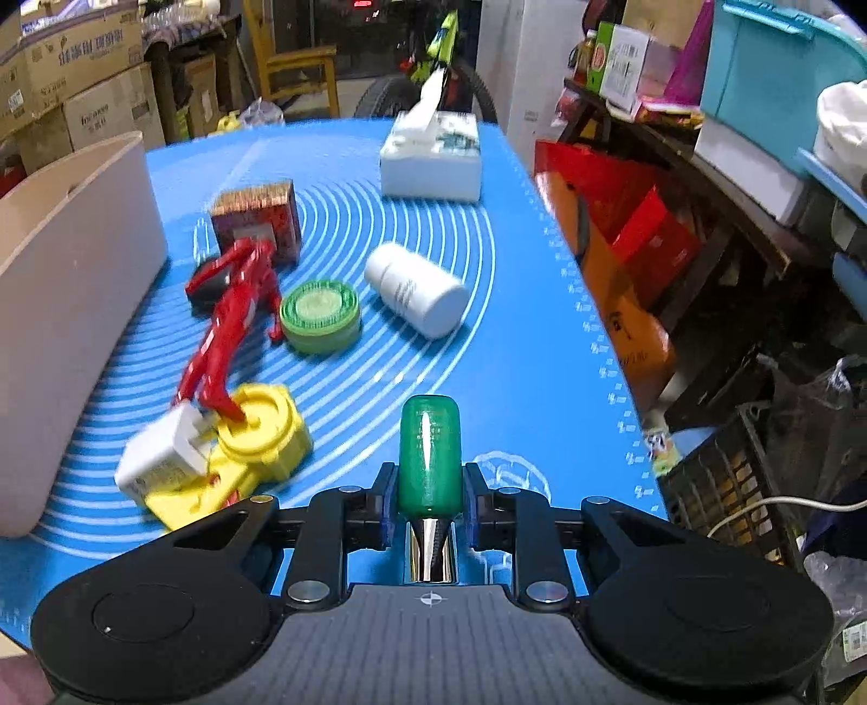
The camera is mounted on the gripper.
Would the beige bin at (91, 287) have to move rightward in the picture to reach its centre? Yes.
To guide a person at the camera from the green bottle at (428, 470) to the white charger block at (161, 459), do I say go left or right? Left.
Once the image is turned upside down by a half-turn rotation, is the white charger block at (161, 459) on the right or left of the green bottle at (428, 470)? Right.
